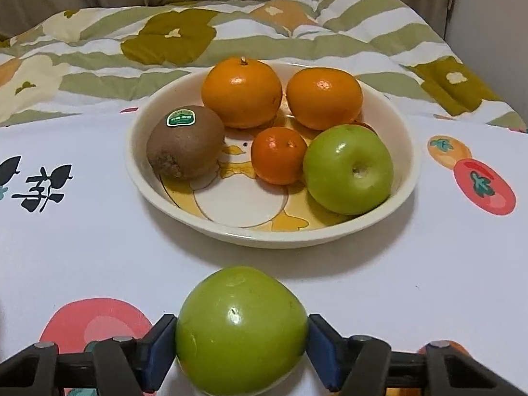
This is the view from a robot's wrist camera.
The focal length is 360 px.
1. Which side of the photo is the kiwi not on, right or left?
Right.
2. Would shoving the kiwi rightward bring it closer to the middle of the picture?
Yes.
